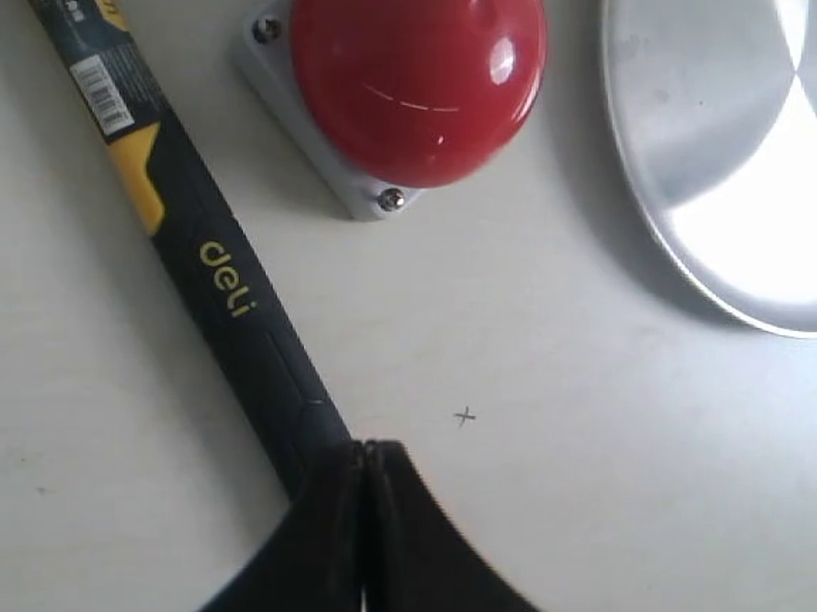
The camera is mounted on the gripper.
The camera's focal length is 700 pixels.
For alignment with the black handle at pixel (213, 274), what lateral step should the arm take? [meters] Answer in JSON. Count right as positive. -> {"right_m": -0.050}
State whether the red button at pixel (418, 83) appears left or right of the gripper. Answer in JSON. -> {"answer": "right"}
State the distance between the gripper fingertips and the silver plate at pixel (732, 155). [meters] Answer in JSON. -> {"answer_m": 0.297}
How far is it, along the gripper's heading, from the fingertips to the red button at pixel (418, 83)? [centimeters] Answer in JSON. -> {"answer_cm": 12.1}
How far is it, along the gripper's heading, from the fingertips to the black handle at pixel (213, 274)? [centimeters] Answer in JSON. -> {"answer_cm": 12.1}
